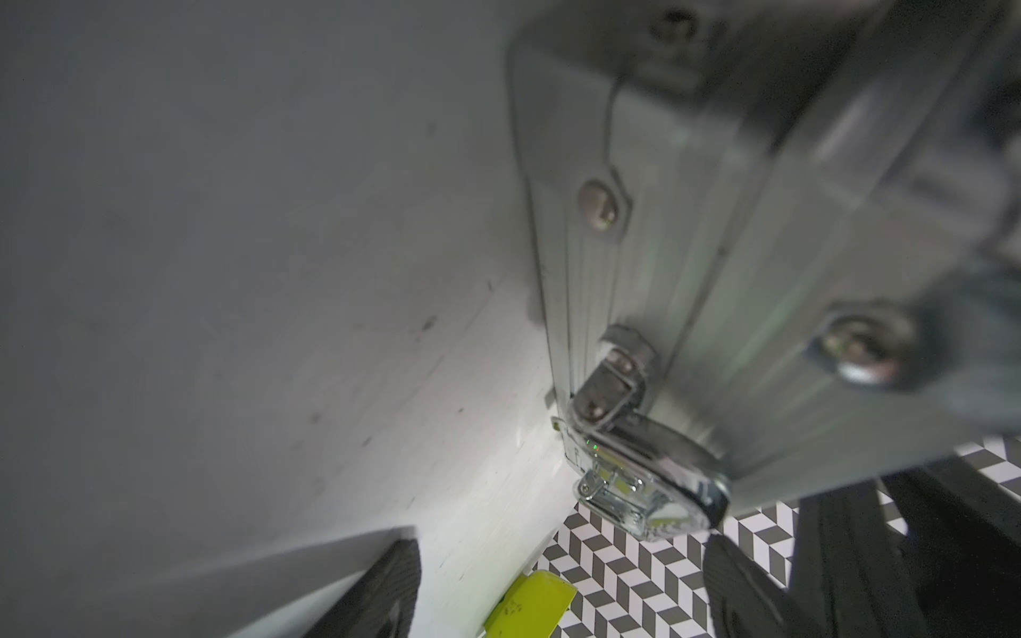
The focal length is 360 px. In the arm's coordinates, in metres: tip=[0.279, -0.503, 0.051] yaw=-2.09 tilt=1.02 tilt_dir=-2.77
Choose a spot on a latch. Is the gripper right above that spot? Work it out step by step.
Latch: at (610, 381)
Going straight down, the gripper lands at: (467, 475)
Error right in the picture ≈ 0.023 m
Error up in the picture ≈ 0.050 m
Picture right, in the arm's axes = (cos(yaw), sin(yaw)) = (cos(-2.09), sin(-2.09)) = (-0.496, -0.868)
Picture up, in the arm's axes = (-sin(yaw), cos(yaw)) = (0.868, -0.496)
Move = error right × picture right + error up × picture up = 0.023 × (-0.496, -0.868) + 0.050 × (0.868, -0.496) = (0.032, -0.045) m
New position = tip + move = (0.279, -0.503) + (0.032, -0.045) = (0.311, -0.548) m
Distance to move = √(0.032² + (-0.045)²) = 0.055 m
Lined up (within 0.02 m)? 0.055 ≥ 0.02, so no
